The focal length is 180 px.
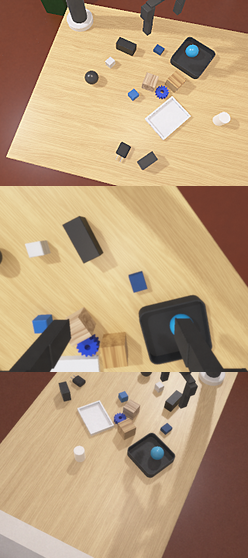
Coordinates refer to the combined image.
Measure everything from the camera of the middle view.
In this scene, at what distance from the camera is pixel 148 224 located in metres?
0.286

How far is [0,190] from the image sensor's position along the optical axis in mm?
282

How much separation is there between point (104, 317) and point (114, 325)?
2.4 cm

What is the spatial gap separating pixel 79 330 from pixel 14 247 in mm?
173

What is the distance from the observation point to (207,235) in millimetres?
287

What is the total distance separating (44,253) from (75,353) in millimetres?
198

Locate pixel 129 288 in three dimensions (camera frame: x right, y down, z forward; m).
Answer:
(0.009, 0.016, 0.316)

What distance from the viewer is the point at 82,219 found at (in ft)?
0.863

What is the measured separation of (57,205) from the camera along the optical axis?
28.4 centimetres

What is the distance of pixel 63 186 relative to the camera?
0.276 meters

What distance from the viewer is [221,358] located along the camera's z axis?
34.7 centimetres

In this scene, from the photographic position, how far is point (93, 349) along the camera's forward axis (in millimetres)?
332

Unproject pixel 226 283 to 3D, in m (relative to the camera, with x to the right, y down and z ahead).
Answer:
(0.178, 0.008, 0.307)
